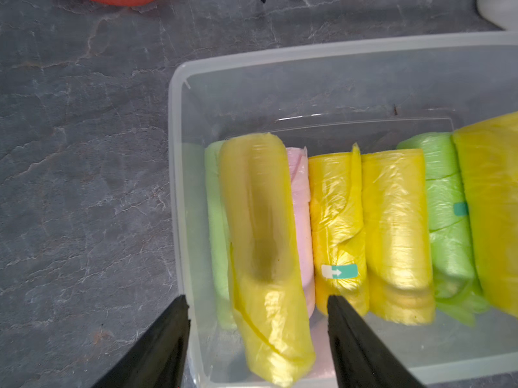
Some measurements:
If one arm comes in from the left edge of the photo and another from the right, which arm is farther from the thin yellow roll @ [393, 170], right or left? Return JSON.
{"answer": "left"}
Seen through the back of a slide of this image, which side holds the thin yellow roll, right or left? Return JSON.
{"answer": "left"}
If this photo were flipped top-to-bottom, on which side of centre would the storage box @ [376, 92] be: right or left? Return JSON.
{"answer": "right"}
